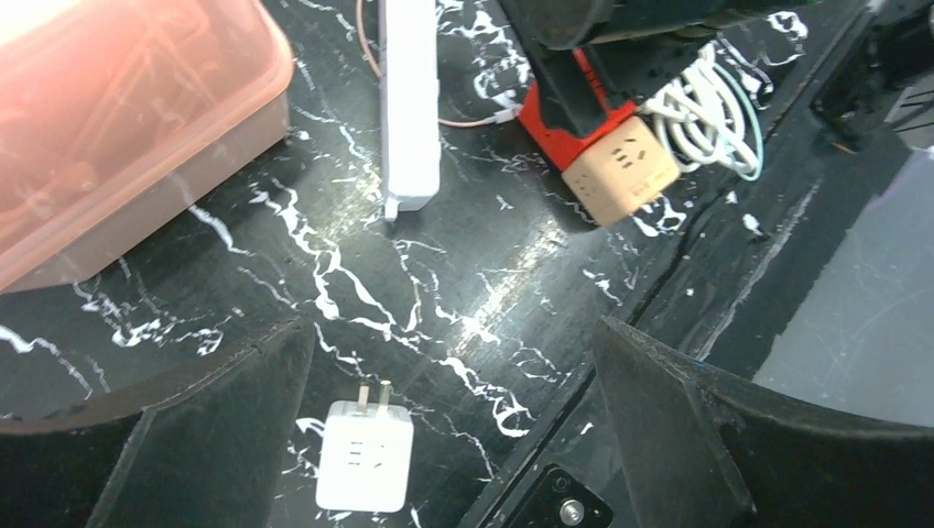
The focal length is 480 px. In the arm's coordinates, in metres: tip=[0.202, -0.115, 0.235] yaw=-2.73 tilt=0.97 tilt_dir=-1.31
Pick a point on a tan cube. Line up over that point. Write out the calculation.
Tan cube: at (620, 169)
Spot straight below the gripper: (393, 312)
Error right in the picture ≈ 0.156 m
Error up in the picture ≈ 0.103 m
Picture right, in the arm's axes = (cos(yaw), sin(yaw)) = (cos(-2.73), sin(-2.73)) = (-0.916, -0.400)
Picture up, in the arm's axes = (-sin(yaw), cos(yaw)) = (0.400, -0.916)
Move = error right * picture right + error up * picture up = 0.156 * (-0.916, -0.400) + 0.103 * (0.400, -0.916) = (-0.102, -0.157) m
New position = tip + move = (0.202, -0.115) + (-0.102, -0.157) = (0.100, -0.272) m
Distance to move = sqrt((-0.102)^2 + (-0.157)^2) = 0.187 m
Lined up before moving (within 0.02 m)? 0.187 >= 0.02, so no
